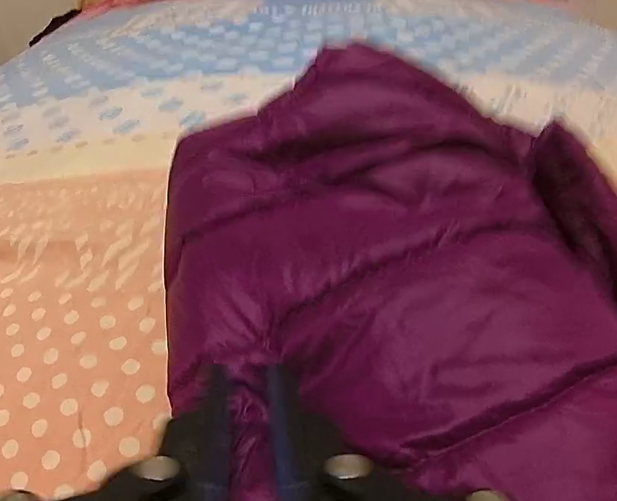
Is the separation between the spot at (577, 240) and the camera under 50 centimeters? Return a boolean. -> true
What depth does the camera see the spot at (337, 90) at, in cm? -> Roughly 20.1 centimeters from the viewpoint.
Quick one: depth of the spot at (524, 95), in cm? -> Its depth is about 47.5 centimeters.
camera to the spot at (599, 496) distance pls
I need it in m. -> Somewhere near 0.082 meters.
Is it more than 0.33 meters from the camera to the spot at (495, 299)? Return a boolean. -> false
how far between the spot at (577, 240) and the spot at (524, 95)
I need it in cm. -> They're about 36.1 centimeters apart.
